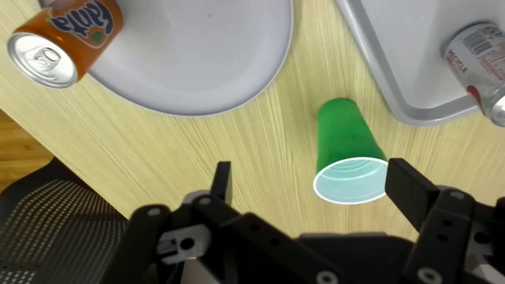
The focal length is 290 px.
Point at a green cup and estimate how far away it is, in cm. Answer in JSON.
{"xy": [349, 180], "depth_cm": 37.5}
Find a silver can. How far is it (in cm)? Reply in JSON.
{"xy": [474, 56], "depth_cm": 28.3}
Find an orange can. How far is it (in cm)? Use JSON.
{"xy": [58, 42], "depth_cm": 23.1}
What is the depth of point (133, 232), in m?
0.09
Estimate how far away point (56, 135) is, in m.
0.47
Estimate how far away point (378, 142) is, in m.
0.45
